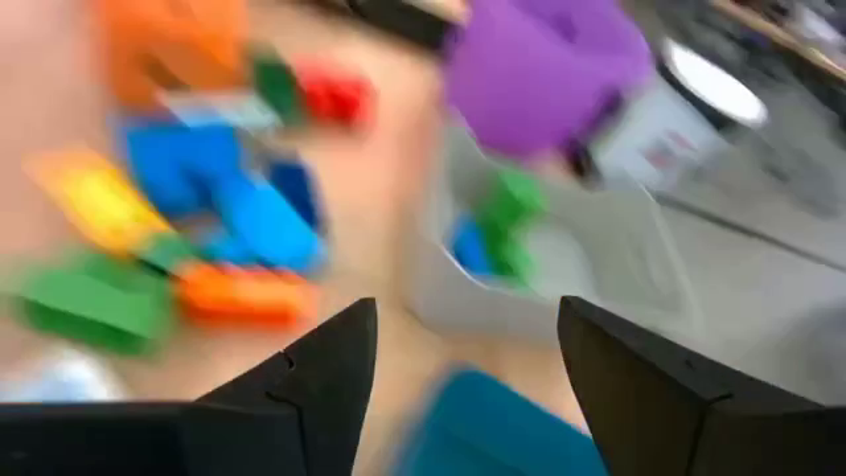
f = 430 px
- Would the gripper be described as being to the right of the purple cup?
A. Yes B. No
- B
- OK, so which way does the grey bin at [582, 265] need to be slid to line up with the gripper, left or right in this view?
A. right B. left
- B
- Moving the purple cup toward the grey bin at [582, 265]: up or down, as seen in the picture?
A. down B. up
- A
